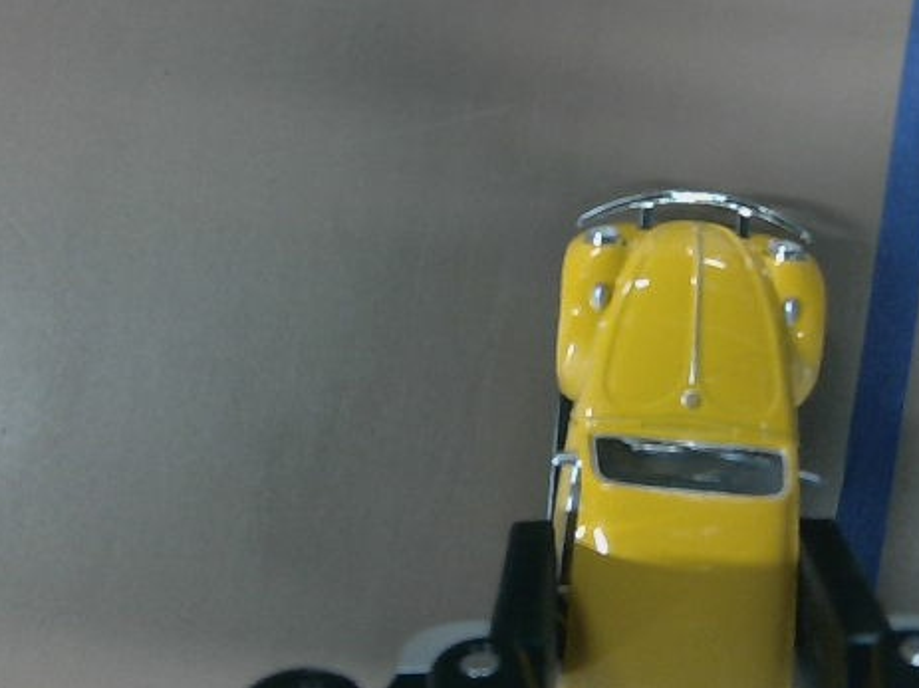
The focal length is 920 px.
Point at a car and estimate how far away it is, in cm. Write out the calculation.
Location: (687, 431)
Edge pixels: (554, 456), (798, 465)
Size in pixels = √((798 - 554)² + (465 - 456)²) = 244 px
Physical size ≈ 3.9 cm
Distance = focal length · physical size / size in pixels = 920 · 3.9 / 244 = 14.7 cm
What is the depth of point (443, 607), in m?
0.19
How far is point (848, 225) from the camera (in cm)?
19.5
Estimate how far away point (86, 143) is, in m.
0.20
